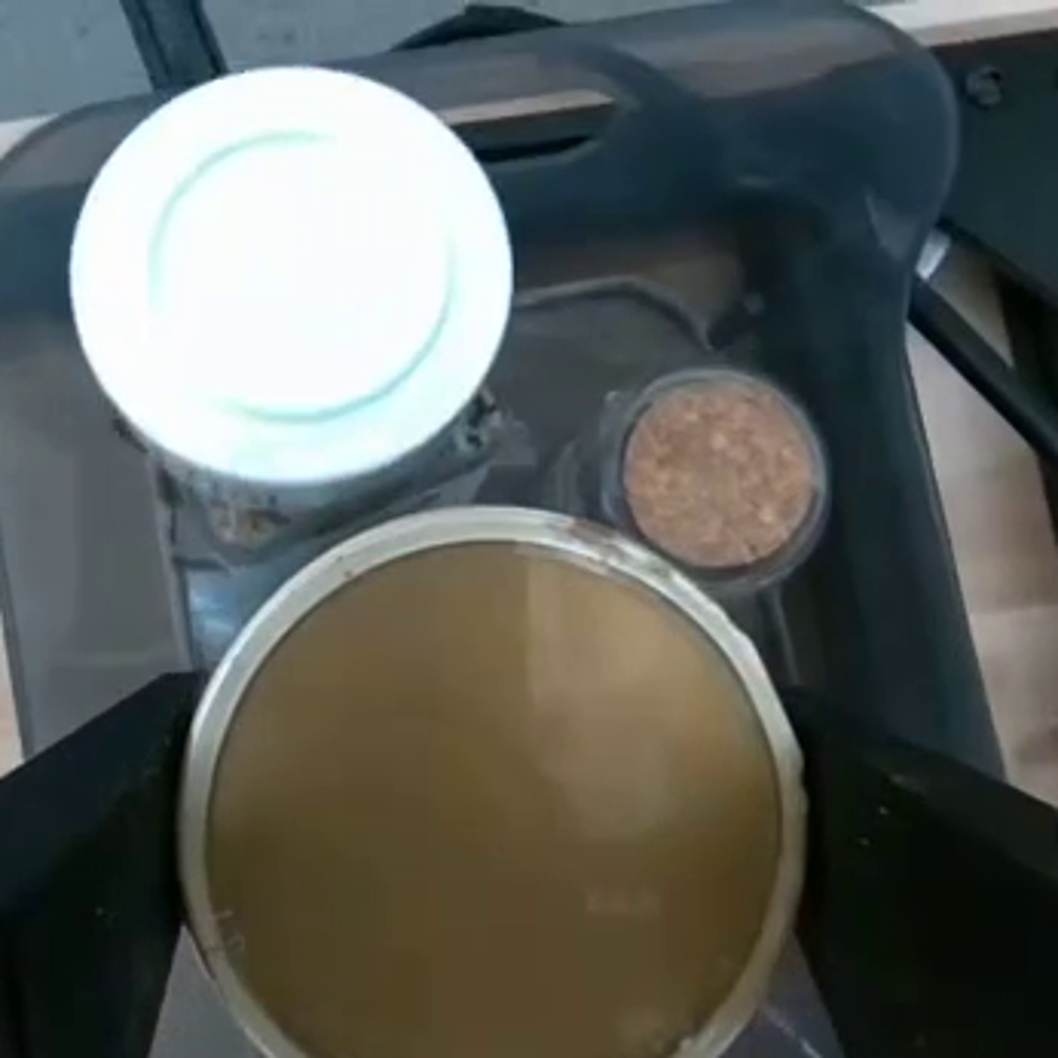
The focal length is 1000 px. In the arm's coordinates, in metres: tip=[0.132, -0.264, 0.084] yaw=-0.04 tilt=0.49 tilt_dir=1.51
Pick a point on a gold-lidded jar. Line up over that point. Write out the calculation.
Gold-lidded jar: at (481, 796)
Spot straight below the gripper: (488, 723)
Gap right in the image: about -0.002 m
Gap up in the image: about -0.006 m
Image right, in the arm's axes = (cos(yaw), sin(yaw)) = (cos(-0.04), sin(-0.04)) = (0.999, -0.040)
Image up, in the arm's axes = (-sin(yaw), cos(yaw)) = (0.040, 0.999)
Move = gap right * image right + gap up * image up = -0.002 * (0.999, -0.040) + (-0.006) * (0.040, 0.999) = (-0.002, -0.006) m
Goal = tip + move = (0.132, -0.264) + (-0.002, -0.006) = (0.130, -0.270) m
Distance to move = sqrt((-0.002)^2 + (-0.006)^2) = 0.006 m
Lined up before the move (within 0.02 m)? 0.006 < 0.02, so yes
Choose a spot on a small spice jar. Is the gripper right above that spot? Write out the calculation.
Small spice jar: at (720, 469)
Spot straight below the gripper: (488, 723)
Gap right in the image: about 0.041 m
Gap up in the image: about 0.038 m
Image right, in the arm's axes = (cos(yaw), sin(yaw)) = (cos(-0.04), sin(-0.04)) = (0.999, -0.040)
Image up, in the arm's axes = (-sin(yaw), cos(yaw)) = (0.040, 0.999)
Move = gap right * image right + gap up * image up = 0.041 * (0.999, -0.040) + 0.038 * (0.040, 0.999) = (0.042, 0.036) m
Goal = tip + move = (0.132, -0.264) + (0.042, 0.036) = (0.174, -0.228) m
Distance to move = sqrt(0.042^2 + 0.036^2) = 0.055 m
Lined up (within 0.02 m)? 0.055 >= 0.02, so no
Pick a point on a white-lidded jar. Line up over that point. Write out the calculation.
White-lidded jar: at (295, 273)
Spot straight below the gripper: (488, 723)
Gap right in the image: about -0.021 m
Gap up in the image: about 0.046 m
Image right, in the arm's axes = (cos(yaw), sin(yaw)) = (cos(-0.04), sin(-0.04)) = (0.999, -0.040)
Image up, in the arm's axes = (-sin(yaw), cos(yaw)) = (0.040, 0.999)
Move = gap right * image right + gap up * image up = -0.021 * (0.999, -0.040) + 0.046 * (0.040, 0.999) = (-0.019, 0.047) m
Goal = tip + move = (0.132, -0.264) + (-0.019, 0.047) = (0.113, -0.217) m
Distance to move = sqrt((-0.019)^2 + 0.047^2) = 0.051 m
Lined up before the move (within 0.02 m)? 0.051 >= 0.02, so no
